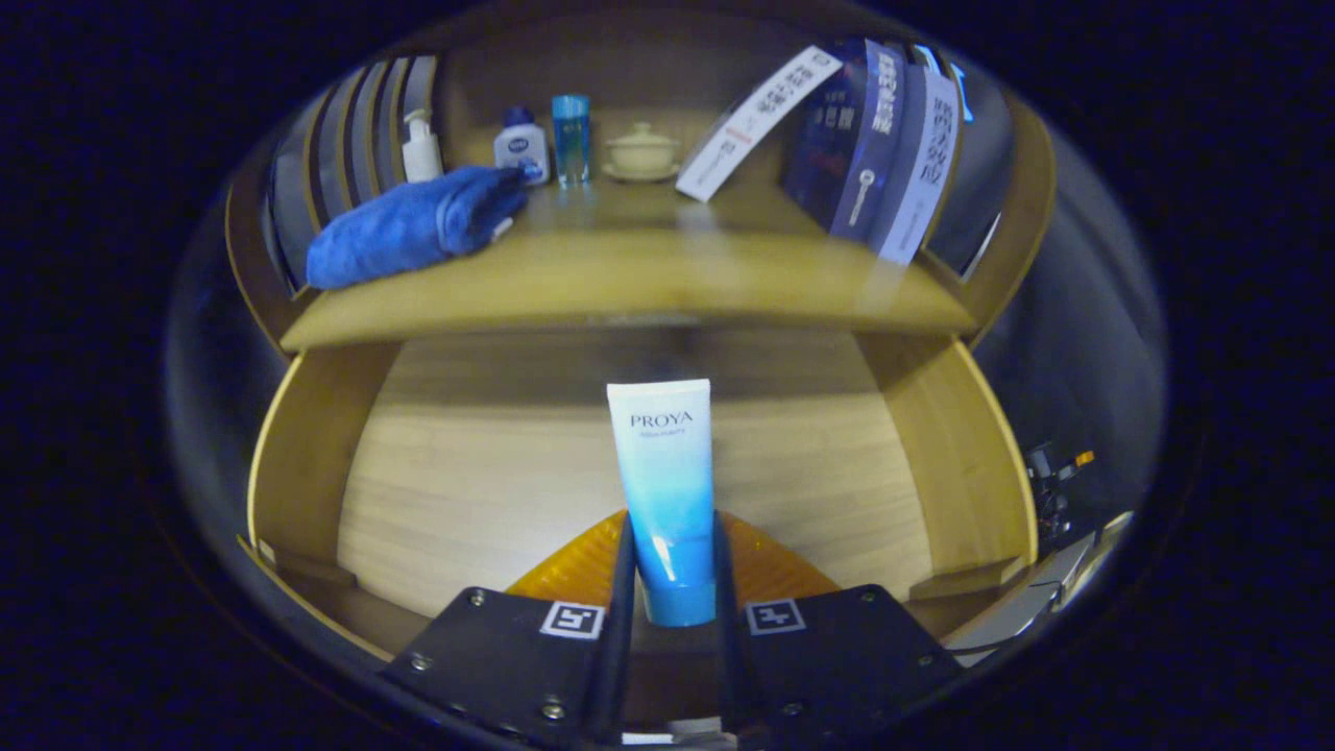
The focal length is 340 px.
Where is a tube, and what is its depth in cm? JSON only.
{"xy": [662, 470], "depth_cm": 12.1}
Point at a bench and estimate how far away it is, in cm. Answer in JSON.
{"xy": [626, 276], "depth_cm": 17.4}
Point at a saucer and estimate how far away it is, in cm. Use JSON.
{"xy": [641, 176], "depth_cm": 28.0}
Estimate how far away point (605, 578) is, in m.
0.09
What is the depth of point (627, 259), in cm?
18.7
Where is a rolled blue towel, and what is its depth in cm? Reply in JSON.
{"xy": [412, 227], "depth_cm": 13.9}
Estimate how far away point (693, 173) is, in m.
0.24
